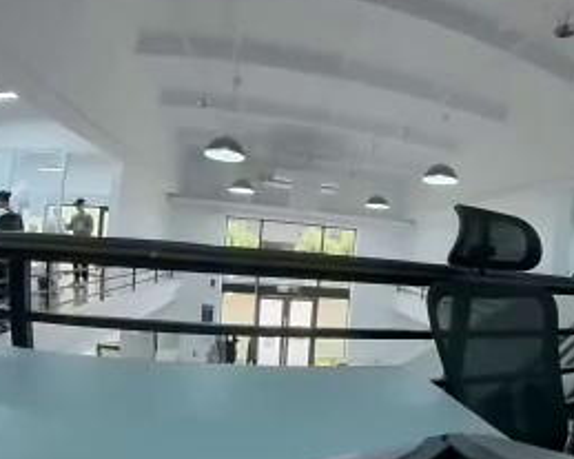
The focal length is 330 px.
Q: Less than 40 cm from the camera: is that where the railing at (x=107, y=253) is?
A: No
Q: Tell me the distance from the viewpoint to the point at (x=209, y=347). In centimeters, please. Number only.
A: 715.7
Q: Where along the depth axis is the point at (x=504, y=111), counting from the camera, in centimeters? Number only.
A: 447.7
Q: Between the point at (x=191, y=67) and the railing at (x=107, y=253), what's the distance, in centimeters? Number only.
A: 461.5
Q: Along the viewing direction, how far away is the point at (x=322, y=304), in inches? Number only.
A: 275.7
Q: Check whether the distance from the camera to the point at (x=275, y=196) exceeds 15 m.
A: No
